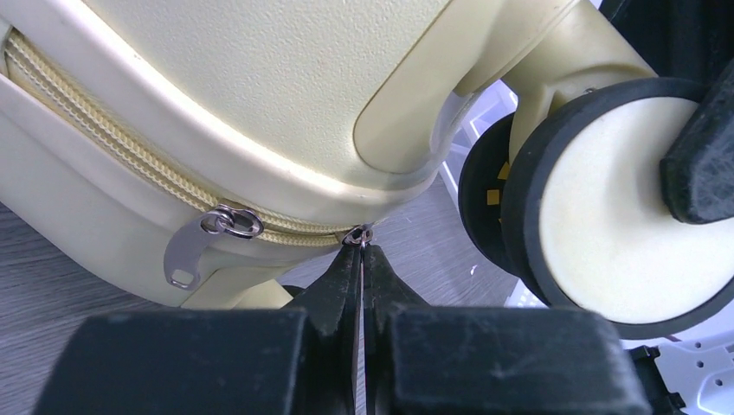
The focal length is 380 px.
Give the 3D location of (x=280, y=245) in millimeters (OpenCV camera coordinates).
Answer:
(-26, 11, 115)

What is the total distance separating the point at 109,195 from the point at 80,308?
0.12 metres

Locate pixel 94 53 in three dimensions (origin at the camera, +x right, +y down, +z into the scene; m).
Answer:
(-0.060, -0.035, 0.082)

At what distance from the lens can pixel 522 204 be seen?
0.08 metres

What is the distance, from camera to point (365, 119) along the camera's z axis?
3.49 inches

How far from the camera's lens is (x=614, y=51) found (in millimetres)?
81

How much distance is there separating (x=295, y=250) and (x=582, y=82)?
89mm

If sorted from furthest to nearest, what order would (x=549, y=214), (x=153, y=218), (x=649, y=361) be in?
(x=649, y=361), (x=153, y=218), (x=549, y=214)

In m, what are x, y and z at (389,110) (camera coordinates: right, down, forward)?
(0.005, -0.023, 0.088)

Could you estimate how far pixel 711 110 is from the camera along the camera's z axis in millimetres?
65

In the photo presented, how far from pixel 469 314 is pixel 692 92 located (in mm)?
71

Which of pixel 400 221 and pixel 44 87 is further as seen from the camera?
pixel 400 221

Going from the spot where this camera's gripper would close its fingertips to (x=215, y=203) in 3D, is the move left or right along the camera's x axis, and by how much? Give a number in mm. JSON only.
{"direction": "left", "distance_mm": 40}

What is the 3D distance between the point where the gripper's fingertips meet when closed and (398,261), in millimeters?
257

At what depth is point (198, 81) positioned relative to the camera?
0.277 feet

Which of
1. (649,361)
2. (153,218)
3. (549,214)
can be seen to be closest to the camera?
(549,214)

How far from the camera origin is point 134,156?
0.10 meters

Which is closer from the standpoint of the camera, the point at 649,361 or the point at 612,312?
the point at 612,312

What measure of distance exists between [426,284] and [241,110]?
361mm

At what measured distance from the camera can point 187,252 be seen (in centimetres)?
11.7

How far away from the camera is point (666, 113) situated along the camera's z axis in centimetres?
7.0

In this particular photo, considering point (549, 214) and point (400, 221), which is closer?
point (549, 214)

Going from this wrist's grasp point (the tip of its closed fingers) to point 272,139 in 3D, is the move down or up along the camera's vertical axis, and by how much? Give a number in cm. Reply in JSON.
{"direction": "up", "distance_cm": 3.5}

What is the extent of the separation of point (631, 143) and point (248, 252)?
4.00 inches

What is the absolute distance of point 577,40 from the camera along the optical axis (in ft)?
0.27

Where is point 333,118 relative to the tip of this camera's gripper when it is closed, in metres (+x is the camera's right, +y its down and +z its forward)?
(-0.005, -0.039, -0.062)

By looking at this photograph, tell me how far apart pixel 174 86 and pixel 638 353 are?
498 millimetres
